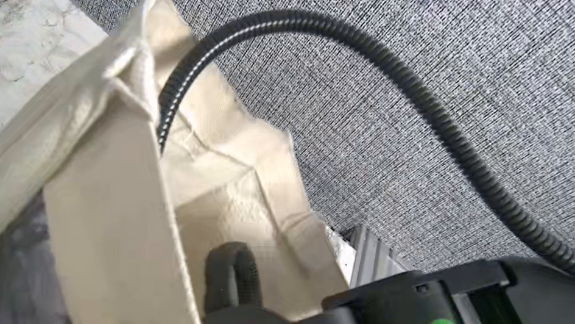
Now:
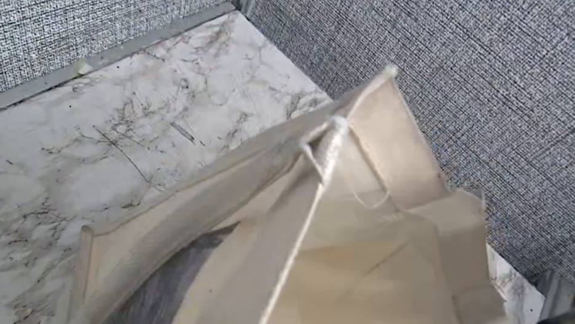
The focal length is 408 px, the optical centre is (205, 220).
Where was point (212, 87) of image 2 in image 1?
[2, 59]
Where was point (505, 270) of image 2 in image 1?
[328, 228]
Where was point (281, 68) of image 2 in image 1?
[91, 37]
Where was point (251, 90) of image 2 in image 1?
[55, 62]
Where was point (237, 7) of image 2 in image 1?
out of view
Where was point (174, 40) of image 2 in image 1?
out of view
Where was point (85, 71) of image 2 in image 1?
out of view
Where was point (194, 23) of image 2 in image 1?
out of view
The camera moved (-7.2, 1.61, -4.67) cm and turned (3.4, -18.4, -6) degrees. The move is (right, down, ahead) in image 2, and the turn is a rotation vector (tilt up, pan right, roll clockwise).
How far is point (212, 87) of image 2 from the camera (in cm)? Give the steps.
Same point in image 1: (2, 59)
Lens distortion: small, but non-square pixels can throw off triangulation
Depth ≈ 64.9 cm
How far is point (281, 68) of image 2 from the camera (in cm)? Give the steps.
Same point in image 1: (91, 37)
Lens distortion: small, but non-square pixels can throw off triangulation
Depth ≈ 73.3 cm
